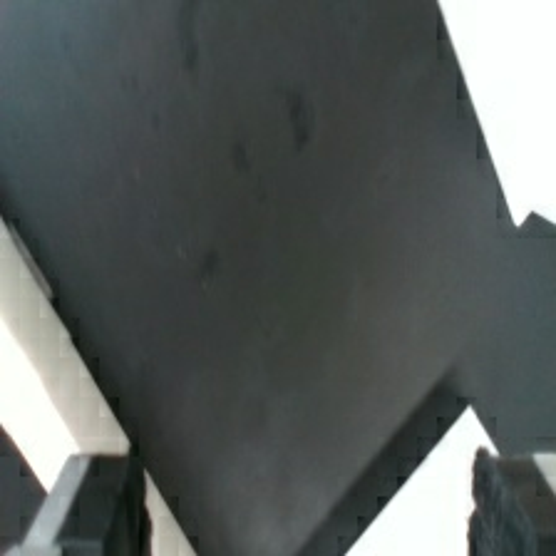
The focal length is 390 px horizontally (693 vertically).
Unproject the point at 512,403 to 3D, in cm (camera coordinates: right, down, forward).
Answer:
(12.8, 4.1, 21.9)

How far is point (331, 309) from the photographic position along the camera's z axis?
0.673 ft

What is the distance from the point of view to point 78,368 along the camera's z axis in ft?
0.649

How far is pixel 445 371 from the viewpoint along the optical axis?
21.4cm

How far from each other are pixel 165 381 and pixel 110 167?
0.067 m

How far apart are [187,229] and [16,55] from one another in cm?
8.7

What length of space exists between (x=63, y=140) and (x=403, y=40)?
16.2 cm

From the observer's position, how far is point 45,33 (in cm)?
17.7

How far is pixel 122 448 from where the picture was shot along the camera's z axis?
0.207m

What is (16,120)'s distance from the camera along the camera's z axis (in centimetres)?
18.3

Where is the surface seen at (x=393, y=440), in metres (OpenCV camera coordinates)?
(0.062, 0.053, 0.220)

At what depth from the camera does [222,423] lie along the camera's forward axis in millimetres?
213

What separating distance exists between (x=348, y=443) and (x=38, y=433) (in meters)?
0.154

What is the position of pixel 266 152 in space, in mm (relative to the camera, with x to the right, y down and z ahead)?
(-7, -33, 190)

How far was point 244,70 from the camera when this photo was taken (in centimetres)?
18.3

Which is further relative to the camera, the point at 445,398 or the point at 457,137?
the point at 445,398

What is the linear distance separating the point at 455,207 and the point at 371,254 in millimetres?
44

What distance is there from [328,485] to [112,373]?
12.2 centimetres

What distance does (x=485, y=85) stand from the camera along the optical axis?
18.9cm

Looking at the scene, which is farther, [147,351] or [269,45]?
[147,351]
